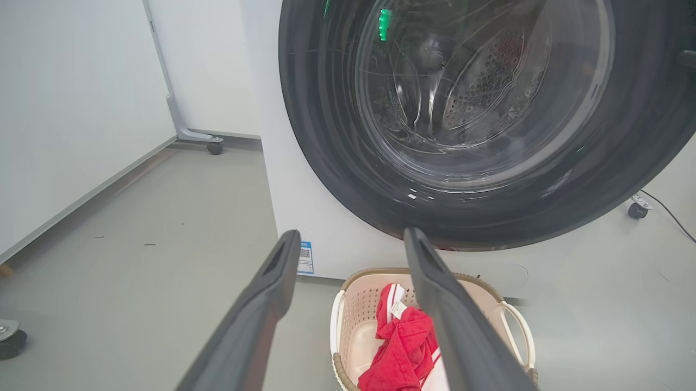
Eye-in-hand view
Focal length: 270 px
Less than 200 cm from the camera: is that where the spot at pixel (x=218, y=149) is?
Yes
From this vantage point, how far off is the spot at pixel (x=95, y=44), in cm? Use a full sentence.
The z-distance from the camera to the spot at pixel (x=95, y=44) is 64.1 cm.
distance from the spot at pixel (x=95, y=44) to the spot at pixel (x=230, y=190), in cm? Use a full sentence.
The estimated distance from the spot at pixel (x=230, y=190) to the spot at pixel (x=95, y=44) is 50.4 cm.
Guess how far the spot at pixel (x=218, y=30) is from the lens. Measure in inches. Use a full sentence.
The range from the camera to the spot at pixel (x=218, y=30) is 31.4 in.
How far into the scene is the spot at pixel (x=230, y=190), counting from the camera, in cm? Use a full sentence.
The spot at pixel (x=230, y=190) is at a depth of 87.1 cm.
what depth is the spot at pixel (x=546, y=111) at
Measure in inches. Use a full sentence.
The spot at pixel (x=546, y=111) lies at roughly 14.0 in from the camera.
